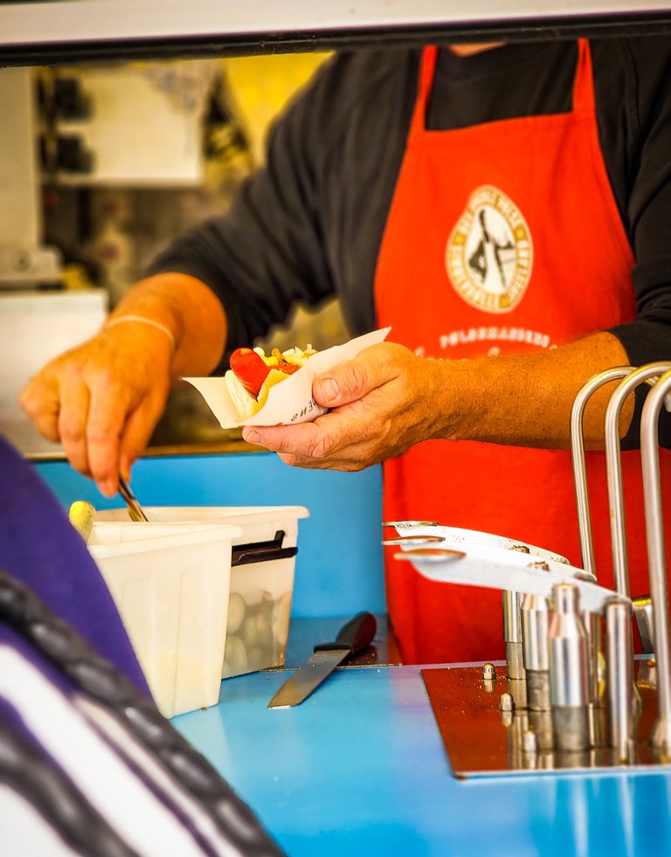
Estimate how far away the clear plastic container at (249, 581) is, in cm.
127.9
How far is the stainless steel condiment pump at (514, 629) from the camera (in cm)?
106.7
